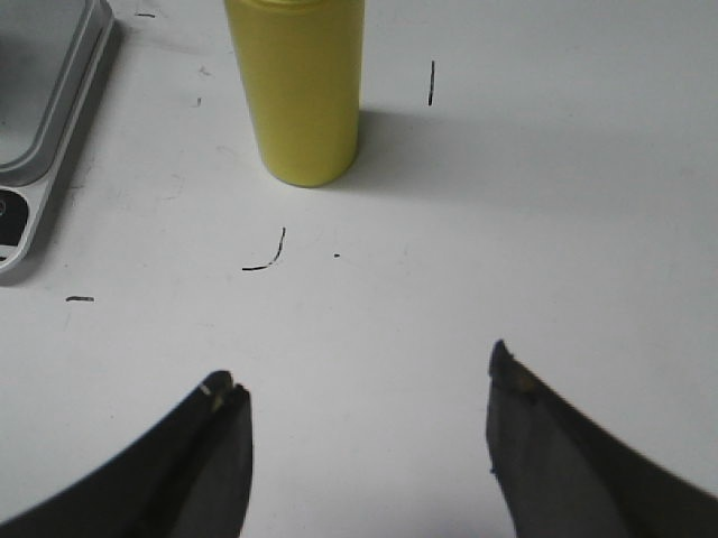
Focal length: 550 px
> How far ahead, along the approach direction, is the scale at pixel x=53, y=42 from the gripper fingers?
264 mm
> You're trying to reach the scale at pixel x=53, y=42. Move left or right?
left
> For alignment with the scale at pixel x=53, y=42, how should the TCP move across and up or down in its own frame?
189 mm to the left, then 74 mm up
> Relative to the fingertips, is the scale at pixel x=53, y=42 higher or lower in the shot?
higher
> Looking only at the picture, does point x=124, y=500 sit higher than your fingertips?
no
